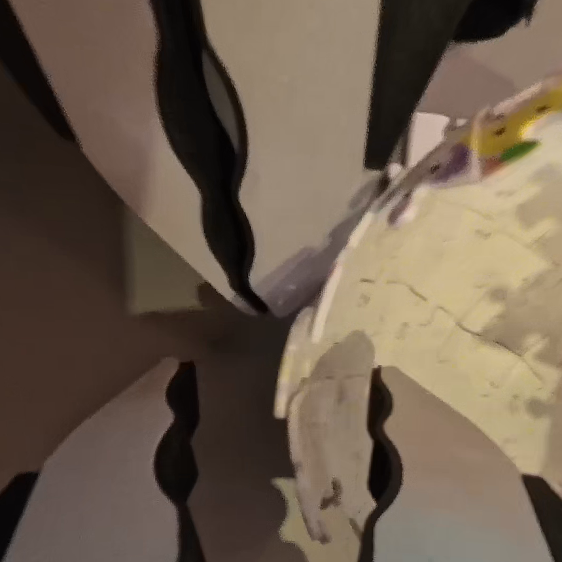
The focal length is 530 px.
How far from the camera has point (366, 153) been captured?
0.094 metres

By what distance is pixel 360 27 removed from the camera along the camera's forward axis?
0.273ft

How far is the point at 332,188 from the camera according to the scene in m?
0.100

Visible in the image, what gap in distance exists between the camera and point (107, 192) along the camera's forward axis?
14.9 centimetres

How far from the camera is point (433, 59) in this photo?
8.2 cm

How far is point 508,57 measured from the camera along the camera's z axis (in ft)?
0.591

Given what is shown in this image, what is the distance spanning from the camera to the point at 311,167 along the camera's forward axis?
0.099m

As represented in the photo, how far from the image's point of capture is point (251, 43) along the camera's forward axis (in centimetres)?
8.9
